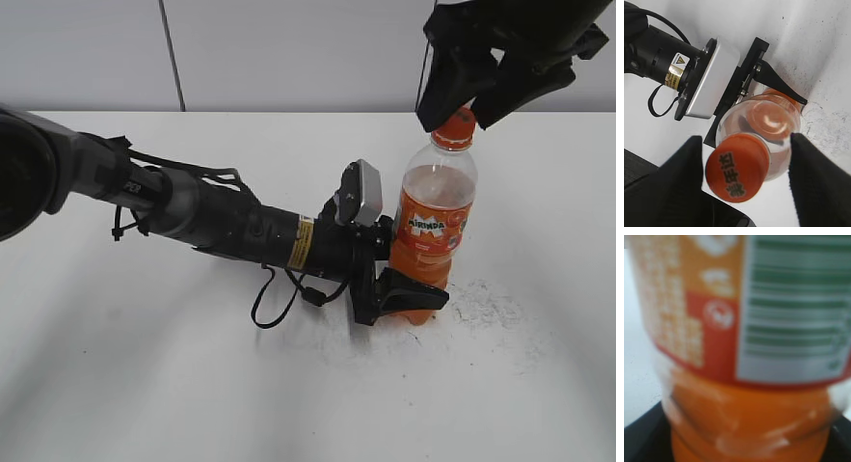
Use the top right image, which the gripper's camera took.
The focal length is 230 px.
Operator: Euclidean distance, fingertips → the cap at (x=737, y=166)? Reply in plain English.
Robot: Distance from the claw tips to the cap at (x=737, y=166) is estimated at 0.024 m.
